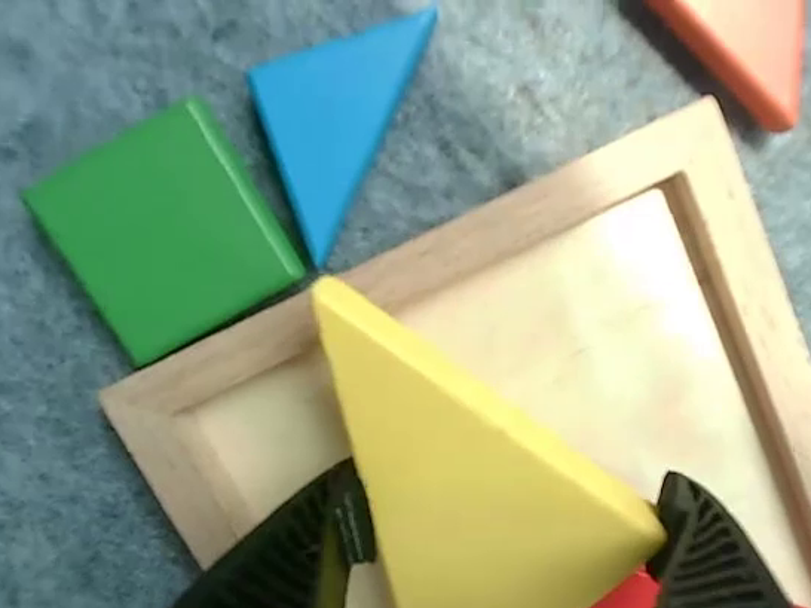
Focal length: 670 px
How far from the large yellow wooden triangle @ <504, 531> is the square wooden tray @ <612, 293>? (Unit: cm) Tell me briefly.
Somewhere around 4.9cm.
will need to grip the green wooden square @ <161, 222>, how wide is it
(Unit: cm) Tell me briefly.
About 3.4cm, judging by the image.
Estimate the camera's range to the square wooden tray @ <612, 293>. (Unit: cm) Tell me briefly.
I'd estimate 12.6cm.
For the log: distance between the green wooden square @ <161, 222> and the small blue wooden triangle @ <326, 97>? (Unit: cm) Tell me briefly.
My estimate is 3.5cm.
